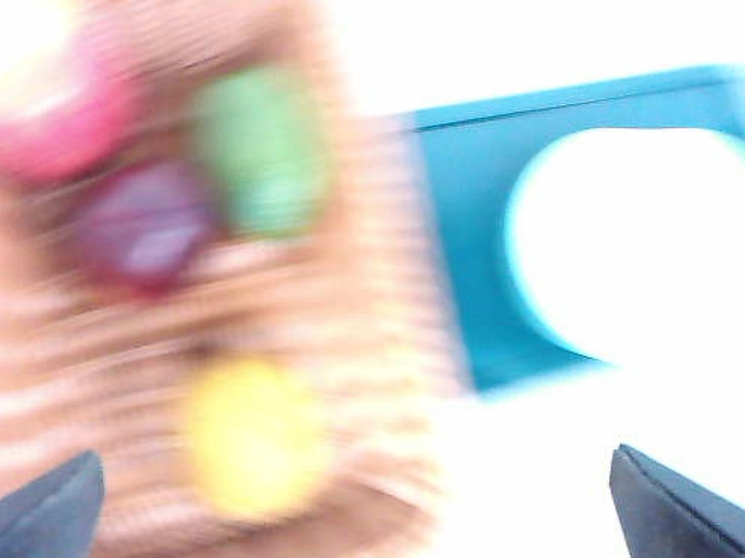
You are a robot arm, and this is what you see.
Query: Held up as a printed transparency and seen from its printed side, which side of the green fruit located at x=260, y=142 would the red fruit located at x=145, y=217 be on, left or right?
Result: left
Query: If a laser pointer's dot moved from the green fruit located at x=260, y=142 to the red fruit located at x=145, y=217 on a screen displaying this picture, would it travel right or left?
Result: left
